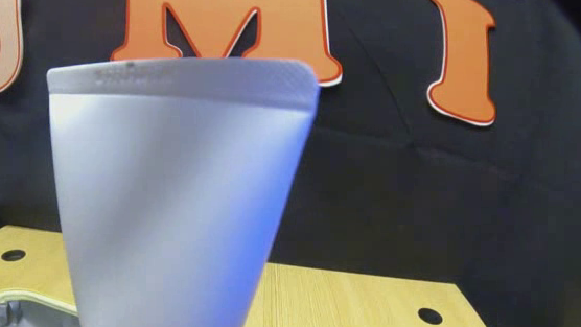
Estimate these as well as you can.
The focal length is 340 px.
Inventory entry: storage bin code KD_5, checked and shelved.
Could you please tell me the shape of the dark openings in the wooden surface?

Round or oval

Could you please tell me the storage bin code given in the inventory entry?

The storage bin code is KD_5.

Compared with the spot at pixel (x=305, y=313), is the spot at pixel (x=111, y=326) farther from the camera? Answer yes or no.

No

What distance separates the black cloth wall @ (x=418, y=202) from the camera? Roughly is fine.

About 24 inches

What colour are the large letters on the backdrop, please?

Orange

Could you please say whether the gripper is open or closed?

It can't be told from this photo

